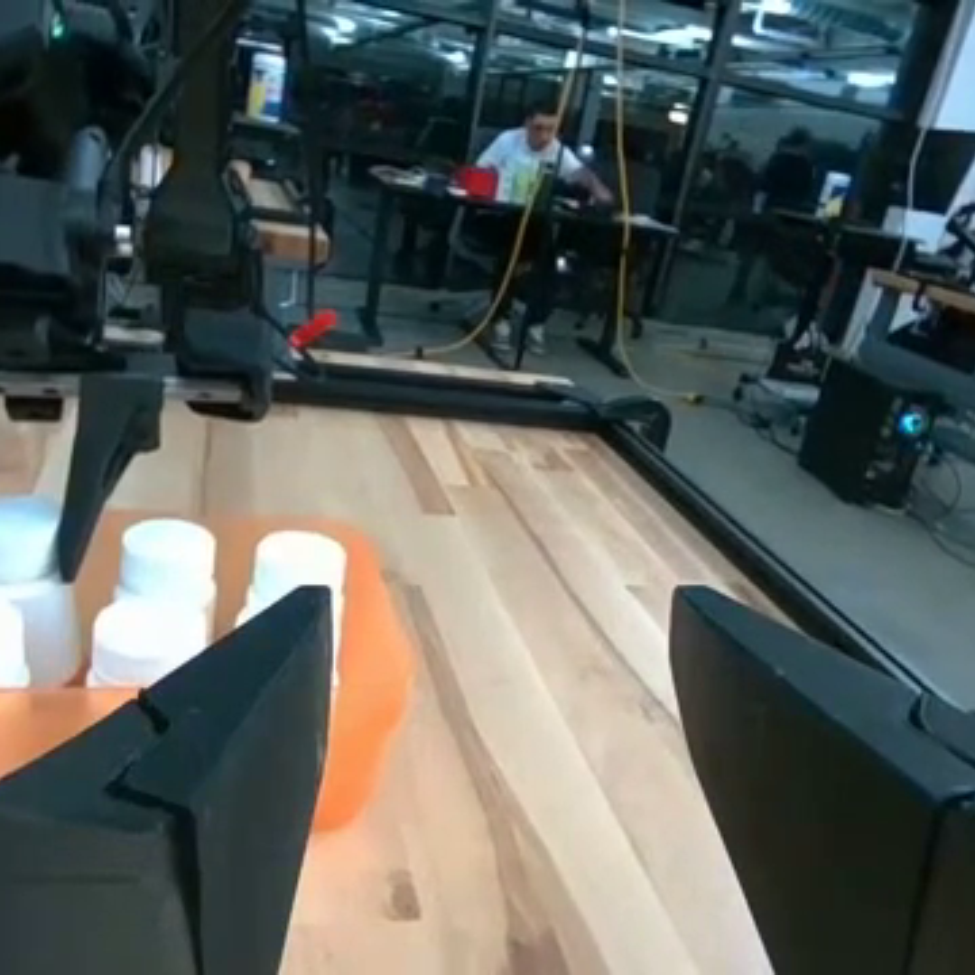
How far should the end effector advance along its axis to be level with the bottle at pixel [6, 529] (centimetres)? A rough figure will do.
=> 19
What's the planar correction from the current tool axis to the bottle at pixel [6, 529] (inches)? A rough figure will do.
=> left: 7, down: 3
